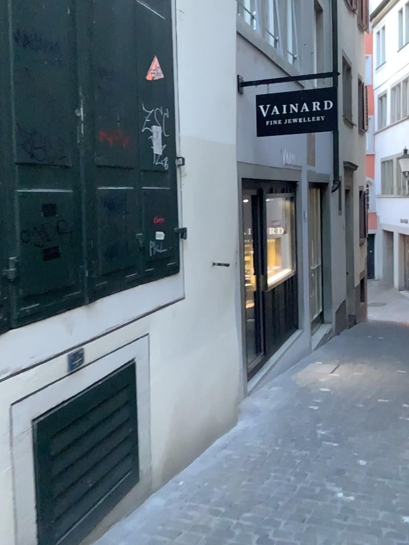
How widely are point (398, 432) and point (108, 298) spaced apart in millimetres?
2873

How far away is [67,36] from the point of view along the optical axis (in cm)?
246

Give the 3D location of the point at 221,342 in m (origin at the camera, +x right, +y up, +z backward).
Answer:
(0.12, -0.50, -4.46)

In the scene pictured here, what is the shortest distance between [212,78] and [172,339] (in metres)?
1.79

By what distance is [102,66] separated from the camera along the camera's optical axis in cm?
274

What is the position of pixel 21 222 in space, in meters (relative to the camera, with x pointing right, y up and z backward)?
(-0.66, 0.18, -2.23)

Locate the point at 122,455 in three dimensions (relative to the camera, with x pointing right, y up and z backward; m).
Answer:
(-0.40, -0.90, -3.11)

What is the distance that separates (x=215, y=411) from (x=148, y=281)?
4.96 feet

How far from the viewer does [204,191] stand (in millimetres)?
4029

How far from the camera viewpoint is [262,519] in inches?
124

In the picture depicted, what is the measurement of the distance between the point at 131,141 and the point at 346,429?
2907mm

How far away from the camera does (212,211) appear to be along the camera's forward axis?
13.7ft

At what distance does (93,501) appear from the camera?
9.26 feet

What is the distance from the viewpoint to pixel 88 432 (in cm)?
277

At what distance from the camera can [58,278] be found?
2.50 metres

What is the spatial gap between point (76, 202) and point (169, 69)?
132 cm

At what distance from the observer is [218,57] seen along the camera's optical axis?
4212 mm

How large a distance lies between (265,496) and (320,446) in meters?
1.03
